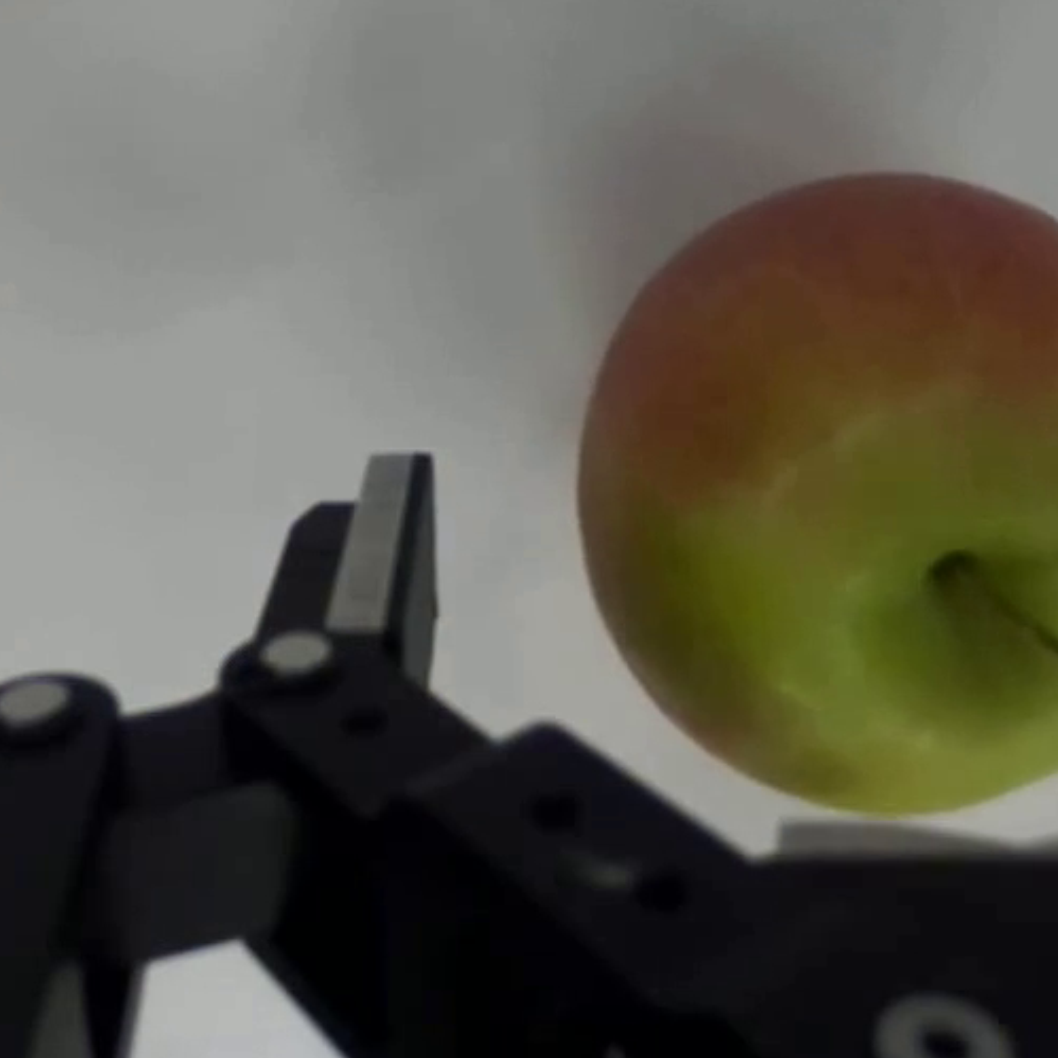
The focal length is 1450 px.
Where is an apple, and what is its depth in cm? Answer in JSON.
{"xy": [900, 478], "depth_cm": 12.8}
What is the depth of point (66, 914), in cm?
8.9
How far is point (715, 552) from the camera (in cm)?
13.2
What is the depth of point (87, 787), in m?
0.100
